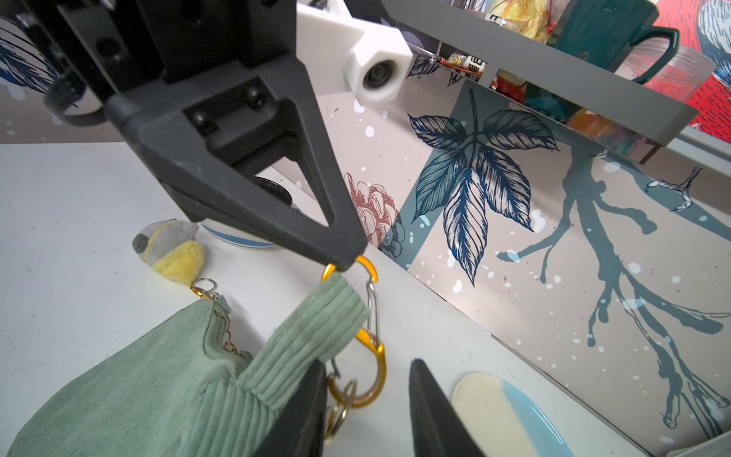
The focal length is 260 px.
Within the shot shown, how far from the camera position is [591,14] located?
0.840 feet

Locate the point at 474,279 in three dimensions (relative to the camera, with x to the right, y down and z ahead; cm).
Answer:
(24.2, 10.5, 57.2)

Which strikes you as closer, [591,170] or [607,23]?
[607,23]

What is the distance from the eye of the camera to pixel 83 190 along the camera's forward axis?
1.287 feet

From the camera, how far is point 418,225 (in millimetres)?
599

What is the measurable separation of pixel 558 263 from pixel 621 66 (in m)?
0.33

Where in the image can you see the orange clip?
(378, 352)

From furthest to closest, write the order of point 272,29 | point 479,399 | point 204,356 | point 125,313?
point 479,399 → point 125,313 → point 204,356 → point 272,29

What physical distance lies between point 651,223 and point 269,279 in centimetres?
62.8

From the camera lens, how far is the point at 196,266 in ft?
1.15

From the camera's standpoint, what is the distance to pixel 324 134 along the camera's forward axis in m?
0.10

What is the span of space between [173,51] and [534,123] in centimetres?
53.4

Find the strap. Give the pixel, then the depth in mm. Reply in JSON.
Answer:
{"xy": [313, 329], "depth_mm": 97}

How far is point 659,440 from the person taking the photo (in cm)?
50.0

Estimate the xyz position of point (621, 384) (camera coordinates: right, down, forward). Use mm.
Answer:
(505, 286, 505)

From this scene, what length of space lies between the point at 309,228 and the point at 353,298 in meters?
0.03

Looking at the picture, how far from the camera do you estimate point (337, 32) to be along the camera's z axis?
0.12 metres

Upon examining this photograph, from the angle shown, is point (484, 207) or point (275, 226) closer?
point (275, 226)

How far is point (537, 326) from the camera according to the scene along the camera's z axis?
541mm
